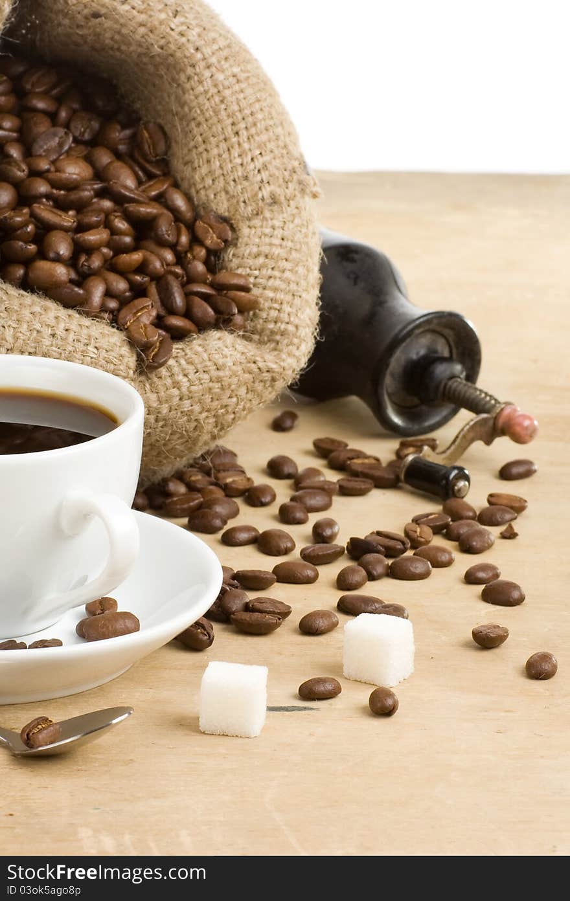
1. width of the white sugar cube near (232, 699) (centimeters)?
1.5cm
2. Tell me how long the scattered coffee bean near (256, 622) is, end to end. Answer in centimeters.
1.3cm
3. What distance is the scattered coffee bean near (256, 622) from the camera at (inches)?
17.8in
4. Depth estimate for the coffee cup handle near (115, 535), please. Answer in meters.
0.397m
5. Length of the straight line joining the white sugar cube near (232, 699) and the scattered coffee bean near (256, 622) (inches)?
1.9in
